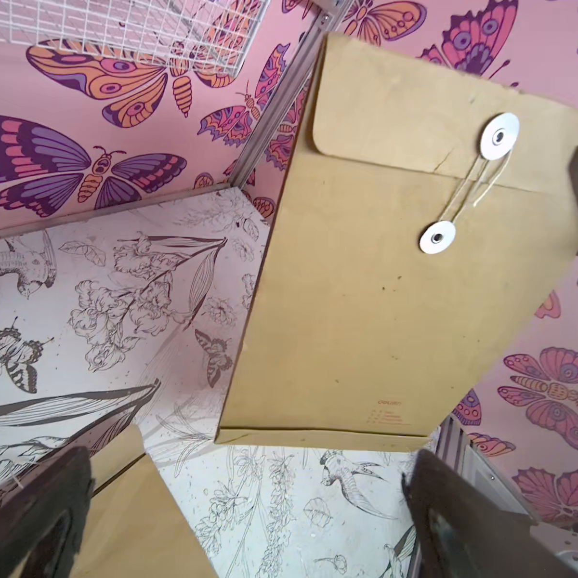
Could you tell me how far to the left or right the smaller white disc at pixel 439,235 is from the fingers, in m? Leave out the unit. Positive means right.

0.127

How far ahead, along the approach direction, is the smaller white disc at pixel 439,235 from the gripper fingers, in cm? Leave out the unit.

14.8

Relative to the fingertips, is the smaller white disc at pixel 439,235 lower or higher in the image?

higher

